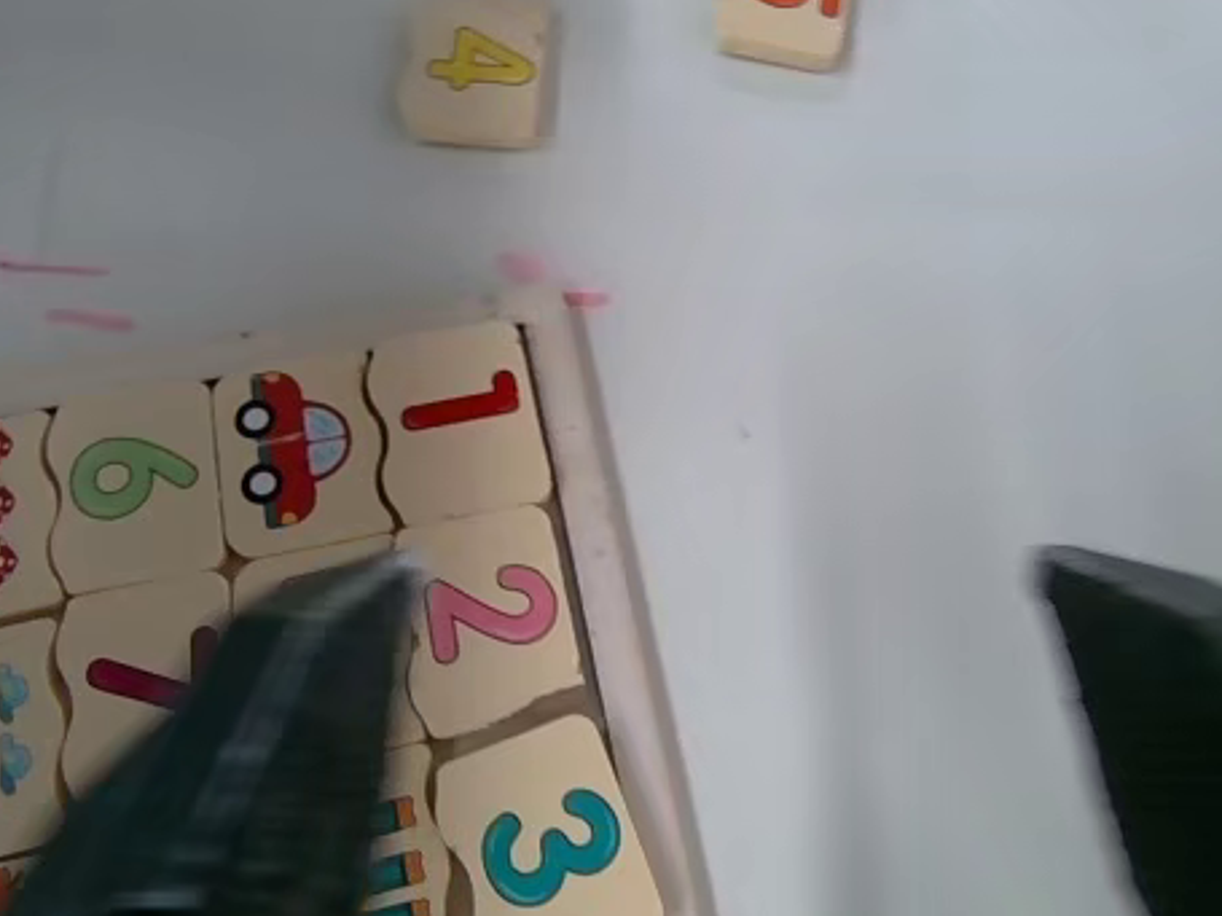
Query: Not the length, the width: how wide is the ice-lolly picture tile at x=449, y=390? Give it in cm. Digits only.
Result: 2.6
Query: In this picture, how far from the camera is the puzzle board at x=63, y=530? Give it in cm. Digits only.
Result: 17.4
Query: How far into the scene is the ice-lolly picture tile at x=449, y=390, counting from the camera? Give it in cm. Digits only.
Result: 18.3
